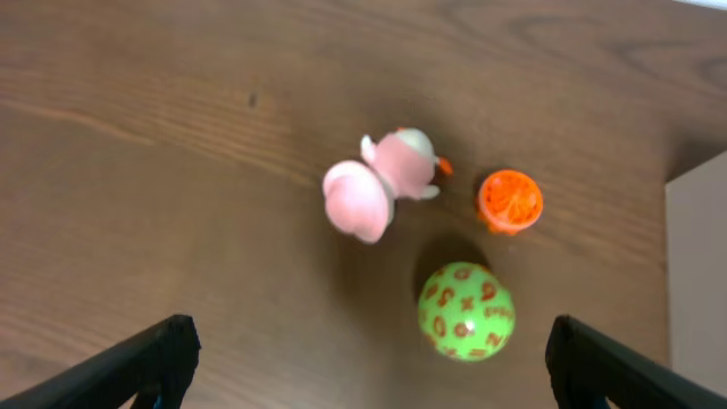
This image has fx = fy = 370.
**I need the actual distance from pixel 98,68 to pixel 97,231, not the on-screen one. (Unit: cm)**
About 18.2 centimetres, straight-line.

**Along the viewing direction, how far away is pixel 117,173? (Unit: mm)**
Roughly 333 millimetres.

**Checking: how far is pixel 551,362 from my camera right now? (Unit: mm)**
I'd say 92 millimetres.

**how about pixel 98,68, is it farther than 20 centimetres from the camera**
Yes.

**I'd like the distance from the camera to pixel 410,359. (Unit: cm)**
That's 28.2 centimetres.

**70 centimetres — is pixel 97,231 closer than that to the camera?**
Yes.

